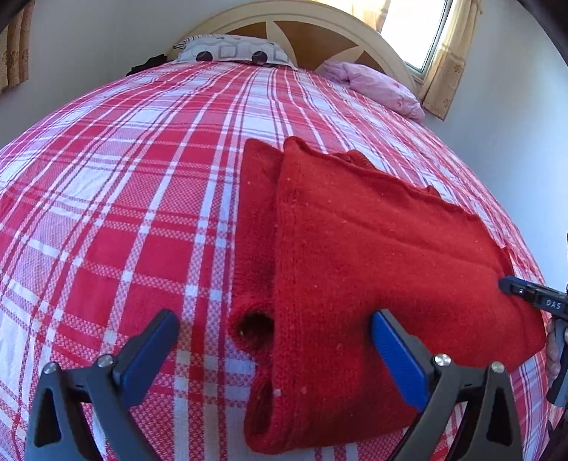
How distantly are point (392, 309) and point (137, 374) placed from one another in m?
0.12

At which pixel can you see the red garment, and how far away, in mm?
(374, 260), 126 mm

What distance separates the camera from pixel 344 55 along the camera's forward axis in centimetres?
118.0

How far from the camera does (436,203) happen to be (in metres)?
0.26

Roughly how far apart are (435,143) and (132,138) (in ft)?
3.42

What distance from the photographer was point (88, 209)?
13.3 cm

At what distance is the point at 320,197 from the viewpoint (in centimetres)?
15.5

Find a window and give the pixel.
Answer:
[423, 22]

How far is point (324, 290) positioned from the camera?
99 millimetres

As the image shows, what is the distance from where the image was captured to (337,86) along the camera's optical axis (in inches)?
36.81

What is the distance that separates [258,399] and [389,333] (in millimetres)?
65

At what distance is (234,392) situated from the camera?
8.6 centimetres

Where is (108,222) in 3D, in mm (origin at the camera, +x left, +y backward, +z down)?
(126, -131, -8)

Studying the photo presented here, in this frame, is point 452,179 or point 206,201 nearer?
point 206,201

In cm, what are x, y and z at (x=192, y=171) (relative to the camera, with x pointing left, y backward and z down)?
(8.1, -19.2, -5.4)

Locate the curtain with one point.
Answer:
[449,60]

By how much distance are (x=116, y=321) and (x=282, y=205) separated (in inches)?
4.53

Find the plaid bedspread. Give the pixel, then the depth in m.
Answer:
(128, 199), 0.153 m

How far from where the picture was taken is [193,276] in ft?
0.40

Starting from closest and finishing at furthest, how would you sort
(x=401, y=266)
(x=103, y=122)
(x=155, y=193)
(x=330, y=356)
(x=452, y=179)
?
(x=330, y=356), (x=401, y=266), (x=155, y=193), (x=103, y=122), (x=452, y=179)

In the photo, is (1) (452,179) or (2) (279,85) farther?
(2) (279,85)
